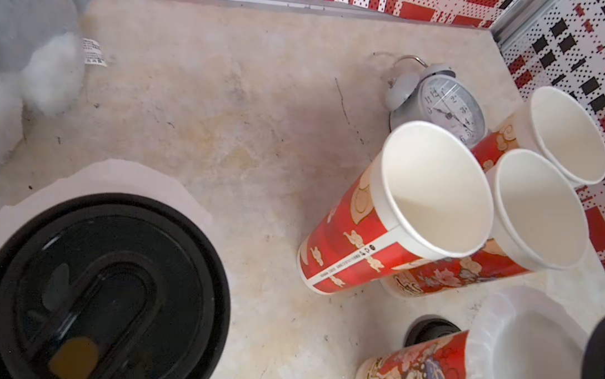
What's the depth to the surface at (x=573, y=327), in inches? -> 9.0 inches
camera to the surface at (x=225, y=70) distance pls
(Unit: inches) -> 17.3 inches
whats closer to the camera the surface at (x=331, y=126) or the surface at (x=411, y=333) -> The surface at (x=411, y=333)
